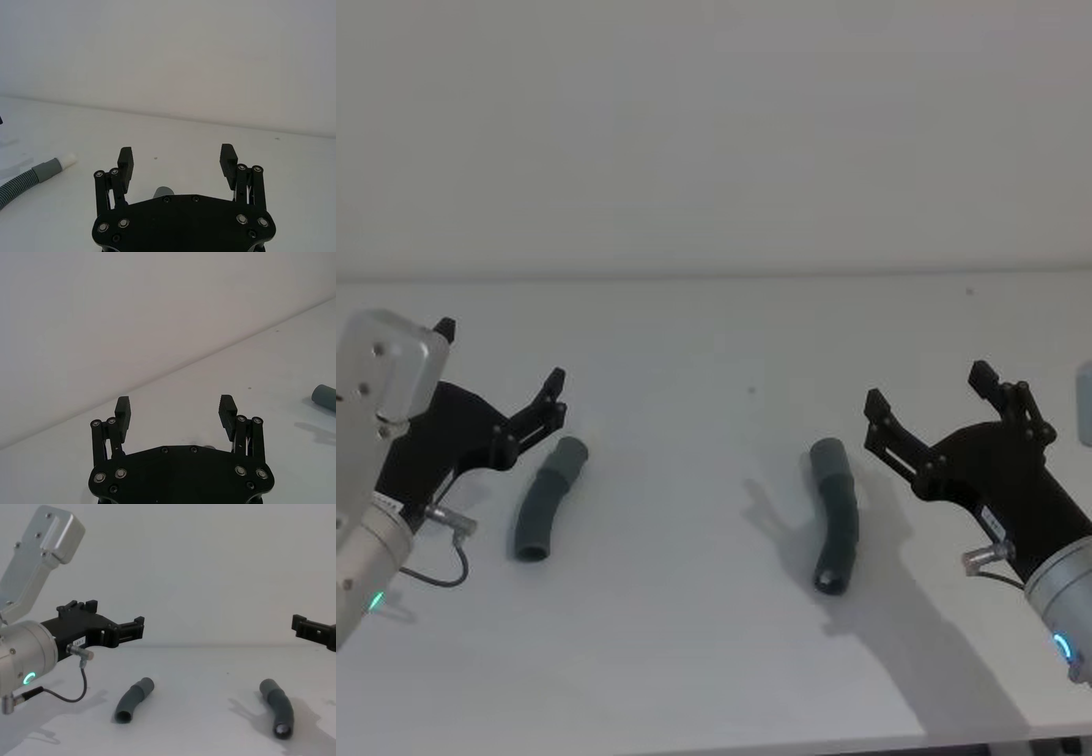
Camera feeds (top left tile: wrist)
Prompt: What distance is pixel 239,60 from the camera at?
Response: I'd estimate 42.2 cm.

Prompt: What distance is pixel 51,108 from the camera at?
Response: I'd estimate 54.7 cm.

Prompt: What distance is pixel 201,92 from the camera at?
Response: I'd estimate 48.3 cm.

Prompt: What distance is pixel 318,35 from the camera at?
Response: I'd estimate 37.2 cm.

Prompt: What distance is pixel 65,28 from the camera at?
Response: I'd estimate 47.0 cm.

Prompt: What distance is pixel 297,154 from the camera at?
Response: I'd estimate 39.1 cm.

